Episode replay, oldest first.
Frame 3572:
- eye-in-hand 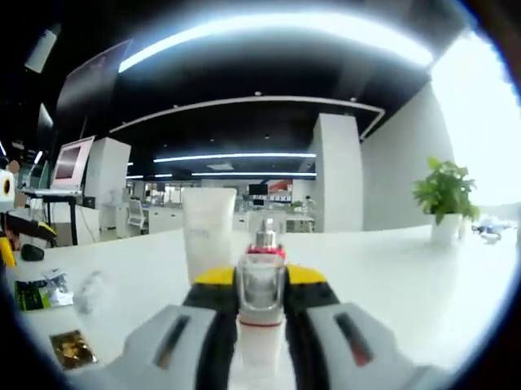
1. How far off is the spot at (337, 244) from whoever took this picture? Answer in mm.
676
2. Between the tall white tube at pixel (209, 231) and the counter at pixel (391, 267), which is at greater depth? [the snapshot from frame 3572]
counter
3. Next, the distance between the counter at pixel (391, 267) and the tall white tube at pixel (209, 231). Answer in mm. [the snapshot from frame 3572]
470
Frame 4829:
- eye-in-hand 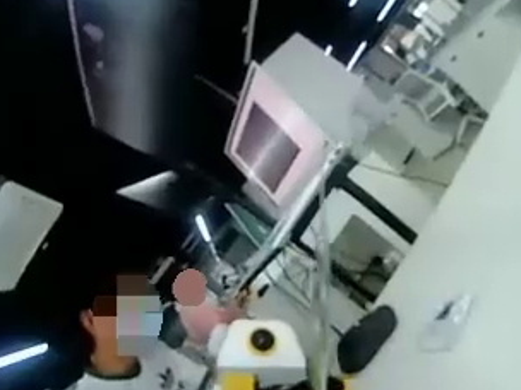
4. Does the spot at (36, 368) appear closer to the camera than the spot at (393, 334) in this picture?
no
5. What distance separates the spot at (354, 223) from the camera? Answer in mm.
1916
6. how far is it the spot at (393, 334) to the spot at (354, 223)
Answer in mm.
1584
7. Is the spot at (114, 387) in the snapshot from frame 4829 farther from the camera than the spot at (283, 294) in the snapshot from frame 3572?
yes
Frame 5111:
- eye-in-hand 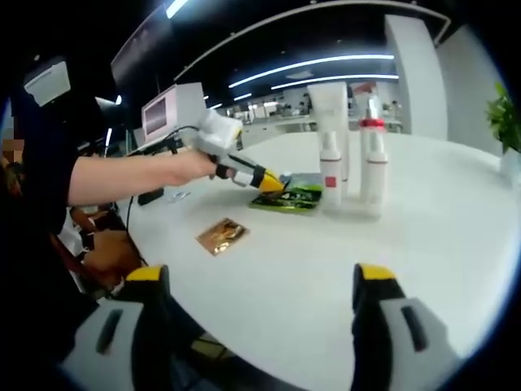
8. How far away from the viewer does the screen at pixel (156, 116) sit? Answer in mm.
722
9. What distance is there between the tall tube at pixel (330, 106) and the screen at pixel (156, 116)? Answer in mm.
878
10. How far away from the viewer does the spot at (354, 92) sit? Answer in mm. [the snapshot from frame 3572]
2124
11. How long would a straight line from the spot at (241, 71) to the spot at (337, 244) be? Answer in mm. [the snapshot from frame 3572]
2432
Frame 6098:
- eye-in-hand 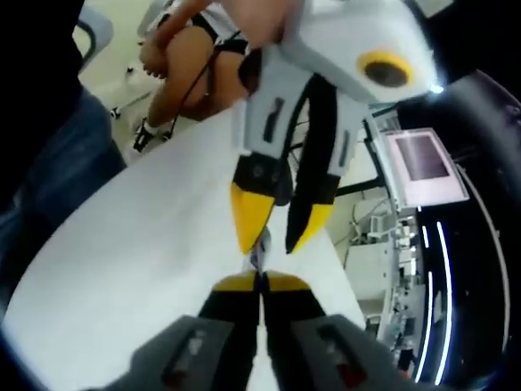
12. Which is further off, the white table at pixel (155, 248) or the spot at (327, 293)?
spot at (327, 293)
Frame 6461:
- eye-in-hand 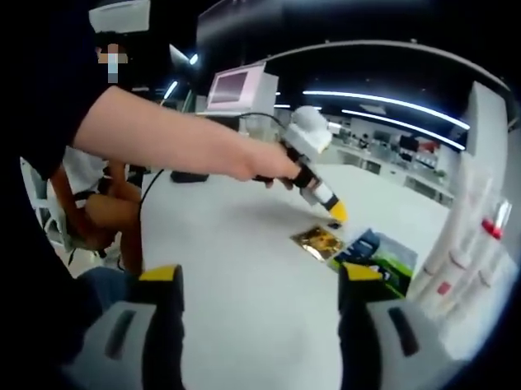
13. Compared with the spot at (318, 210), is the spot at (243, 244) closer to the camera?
yes
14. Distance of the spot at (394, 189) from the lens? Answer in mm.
624
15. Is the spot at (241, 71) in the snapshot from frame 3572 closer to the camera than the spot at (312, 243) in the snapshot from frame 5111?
no
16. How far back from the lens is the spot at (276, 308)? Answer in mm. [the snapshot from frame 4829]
1761
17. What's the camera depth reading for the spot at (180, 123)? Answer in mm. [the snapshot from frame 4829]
884
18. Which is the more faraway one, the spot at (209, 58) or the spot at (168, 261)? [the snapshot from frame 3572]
spot at (209, 58)
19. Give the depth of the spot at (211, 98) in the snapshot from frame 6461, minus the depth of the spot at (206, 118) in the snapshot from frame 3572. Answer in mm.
-2462
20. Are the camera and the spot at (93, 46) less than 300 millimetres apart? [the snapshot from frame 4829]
no
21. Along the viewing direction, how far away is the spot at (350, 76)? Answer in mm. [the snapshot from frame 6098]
72
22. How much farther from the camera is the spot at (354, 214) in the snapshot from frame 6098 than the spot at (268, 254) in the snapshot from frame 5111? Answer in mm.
3020
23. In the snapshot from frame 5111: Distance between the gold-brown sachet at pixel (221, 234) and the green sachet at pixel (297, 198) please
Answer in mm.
139
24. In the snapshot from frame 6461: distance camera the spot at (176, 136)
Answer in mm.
173
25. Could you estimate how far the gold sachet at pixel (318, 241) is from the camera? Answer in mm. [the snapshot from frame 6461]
243
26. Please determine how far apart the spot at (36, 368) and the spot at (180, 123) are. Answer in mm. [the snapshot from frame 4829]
4633
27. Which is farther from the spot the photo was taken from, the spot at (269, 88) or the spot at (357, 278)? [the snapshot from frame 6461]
spot at (269, 88)
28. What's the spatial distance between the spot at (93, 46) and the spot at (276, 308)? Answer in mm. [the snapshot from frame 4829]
1466
